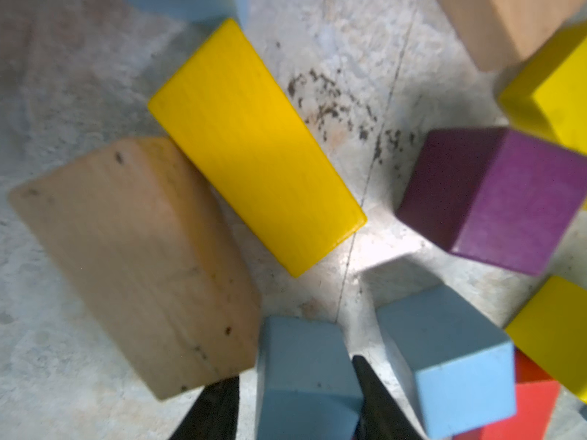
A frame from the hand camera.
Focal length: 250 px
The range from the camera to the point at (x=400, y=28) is 7 cm.
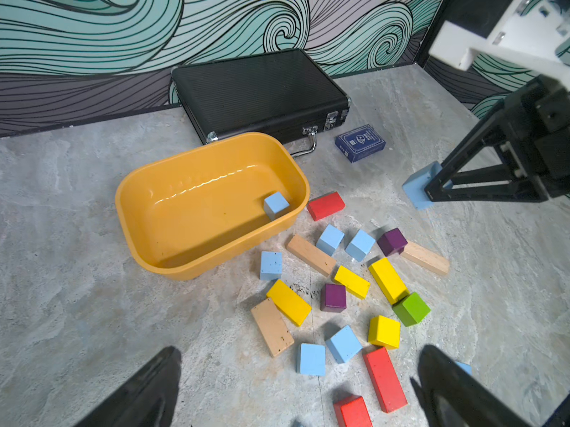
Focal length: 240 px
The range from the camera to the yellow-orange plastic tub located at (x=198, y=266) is 30 cm.
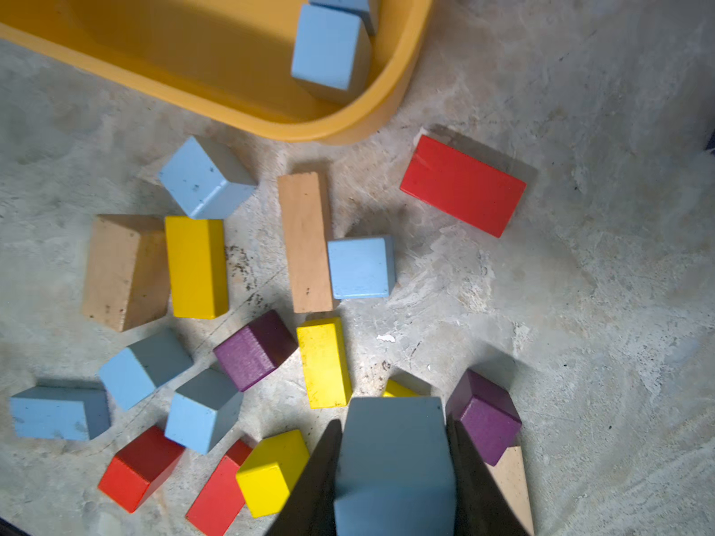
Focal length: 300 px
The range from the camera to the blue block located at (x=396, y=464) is 8 cm.
